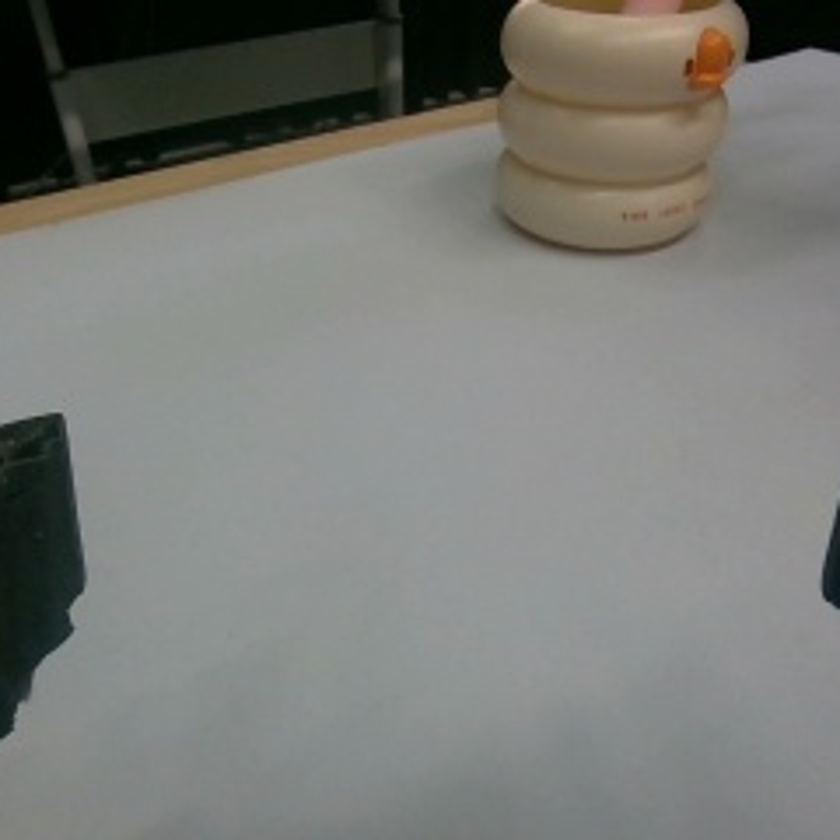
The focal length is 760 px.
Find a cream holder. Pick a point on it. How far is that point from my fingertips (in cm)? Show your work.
Where the fingertips would meet: at (446, 471), depth ≈ 11.4 cm
Cream holder: at (617, 120), depth ≈ 31.3 cm
Forward = object depth - fingertip depth = 31.3 - 11.4 = 19.9 cm
Right of the fingertips ≈ 8.8 cm
Down from the fingertips ≈ -13.2 cm
Distance = √(forward² + right² + down²) = √(19.9² + 8.8² + (-13.2)²) = 25.4 cm
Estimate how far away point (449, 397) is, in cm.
27.3
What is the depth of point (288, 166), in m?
0.454
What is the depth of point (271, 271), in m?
0.351
